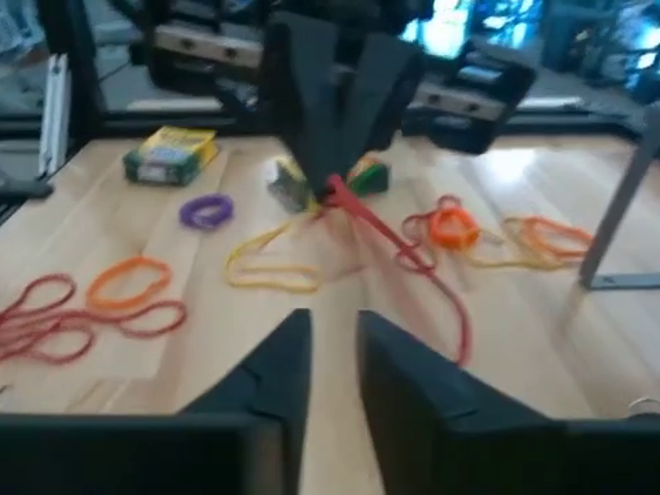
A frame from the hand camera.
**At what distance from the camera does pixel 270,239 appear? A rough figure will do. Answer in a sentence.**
Pixel 270,239 sits about 39 cm away.

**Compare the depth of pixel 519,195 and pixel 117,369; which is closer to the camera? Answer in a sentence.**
Pixel 117,369 sits closer.

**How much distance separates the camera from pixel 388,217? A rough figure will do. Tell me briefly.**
Around 43 cm.

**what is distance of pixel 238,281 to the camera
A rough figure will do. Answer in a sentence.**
Its depth is about 34 cm.

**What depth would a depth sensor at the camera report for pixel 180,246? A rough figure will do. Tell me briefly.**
Maybe 38 cm.

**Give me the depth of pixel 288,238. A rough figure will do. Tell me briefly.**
Approximately 40 cm.

